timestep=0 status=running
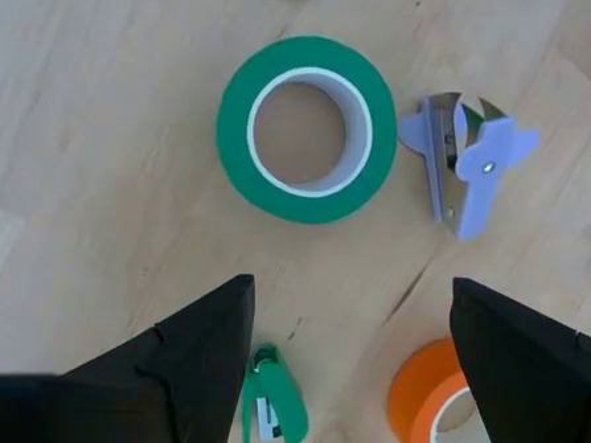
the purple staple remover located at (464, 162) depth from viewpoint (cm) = 13.8
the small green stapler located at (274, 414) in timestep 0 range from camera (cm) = 17.1
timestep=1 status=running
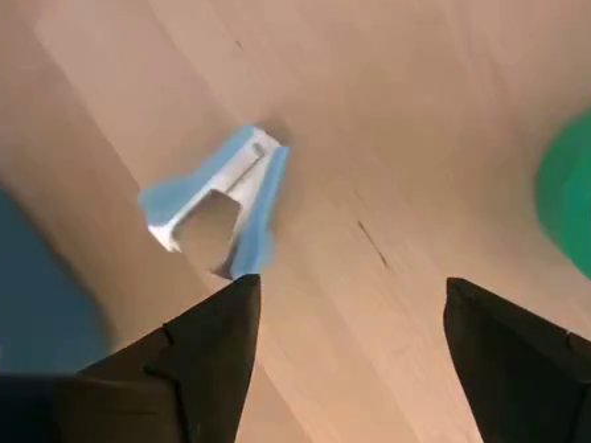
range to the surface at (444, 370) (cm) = 17.0
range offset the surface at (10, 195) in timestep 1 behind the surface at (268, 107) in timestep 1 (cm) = 3.8
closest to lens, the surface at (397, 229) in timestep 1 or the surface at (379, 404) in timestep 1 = surface at (397, 229) in timestep 1
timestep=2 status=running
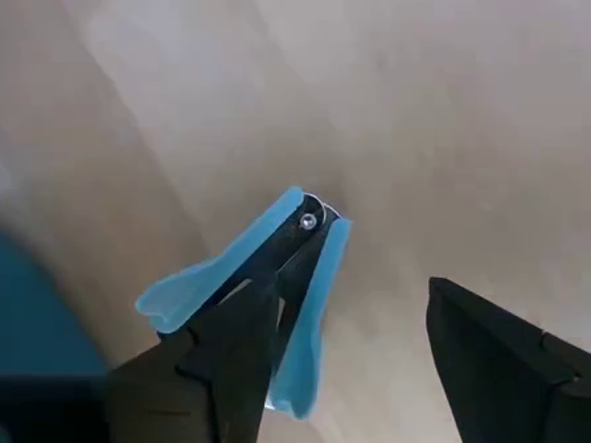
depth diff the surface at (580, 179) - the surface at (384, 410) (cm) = -2.7
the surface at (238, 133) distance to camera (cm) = 10.0
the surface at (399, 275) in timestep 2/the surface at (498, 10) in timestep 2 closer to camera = surface at (498, 10) in timestep 2
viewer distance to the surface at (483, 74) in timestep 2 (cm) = 8.5
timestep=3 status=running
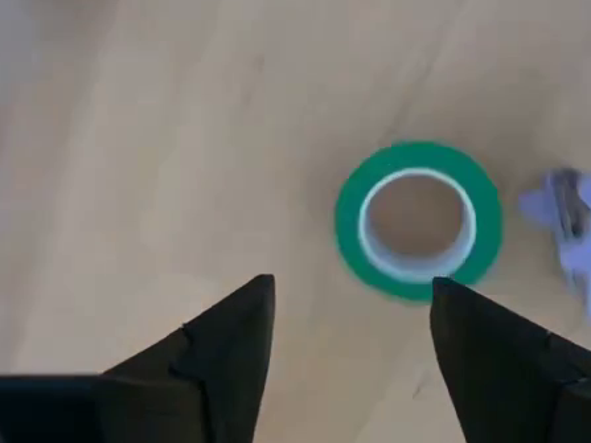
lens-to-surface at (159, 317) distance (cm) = 21.8
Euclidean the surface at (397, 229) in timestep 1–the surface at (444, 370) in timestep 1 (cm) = 6.3
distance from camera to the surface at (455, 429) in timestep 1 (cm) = 17.8
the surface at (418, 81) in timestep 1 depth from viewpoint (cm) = 14.0
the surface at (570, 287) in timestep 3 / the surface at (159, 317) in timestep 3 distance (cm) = 18.7
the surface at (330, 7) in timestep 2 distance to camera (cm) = 8.8
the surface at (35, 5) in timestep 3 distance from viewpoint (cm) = 20.0
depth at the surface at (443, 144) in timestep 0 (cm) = 15.9
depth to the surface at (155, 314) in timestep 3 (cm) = 21.8
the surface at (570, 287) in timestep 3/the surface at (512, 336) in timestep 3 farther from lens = surface at (570, 287) in timestep 3
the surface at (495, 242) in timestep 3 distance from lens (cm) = 15.0
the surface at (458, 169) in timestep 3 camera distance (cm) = 14.8
